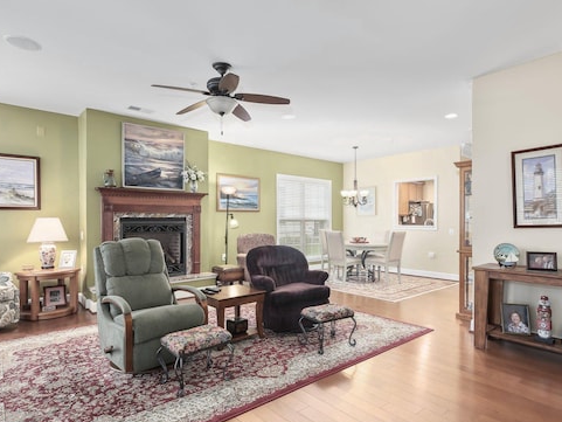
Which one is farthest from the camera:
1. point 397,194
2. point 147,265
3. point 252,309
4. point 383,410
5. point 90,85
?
point 397,194

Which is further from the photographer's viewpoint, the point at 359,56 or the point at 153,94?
the point at 153,94

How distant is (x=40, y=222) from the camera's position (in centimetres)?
459

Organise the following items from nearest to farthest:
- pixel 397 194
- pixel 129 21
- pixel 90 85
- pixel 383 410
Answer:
1. pixel 383 410
2. pixel 129 21
3. pixel 90 85
4. pixel 397 194

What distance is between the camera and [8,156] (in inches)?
186

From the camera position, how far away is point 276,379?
2723 millimetres

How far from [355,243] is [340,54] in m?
4.25

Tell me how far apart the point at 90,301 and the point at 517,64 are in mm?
5883

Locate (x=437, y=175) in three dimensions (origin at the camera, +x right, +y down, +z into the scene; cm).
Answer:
(337, -74, 752)

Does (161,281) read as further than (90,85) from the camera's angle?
No

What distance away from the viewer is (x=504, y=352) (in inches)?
131

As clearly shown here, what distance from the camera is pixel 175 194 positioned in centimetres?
571

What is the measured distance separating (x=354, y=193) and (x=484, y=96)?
3.85 metres

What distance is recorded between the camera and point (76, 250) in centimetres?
517

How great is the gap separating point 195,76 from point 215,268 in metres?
3.34

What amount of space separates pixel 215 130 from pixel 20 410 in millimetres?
4839

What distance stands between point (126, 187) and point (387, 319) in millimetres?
4110

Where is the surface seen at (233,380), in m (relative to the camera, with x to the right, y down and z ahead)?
(-0.38, 1.33, 2.70)

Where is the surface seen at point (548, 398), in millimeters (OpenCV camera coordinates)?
(1917, 1341, 2458)

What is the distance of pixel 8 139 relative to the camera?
4769 mm

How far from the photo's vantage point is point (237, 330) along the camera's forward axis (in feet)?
11.9

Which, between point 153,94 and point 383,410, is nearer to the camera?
point 383,410

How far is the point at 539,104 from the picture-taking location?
3.43 m
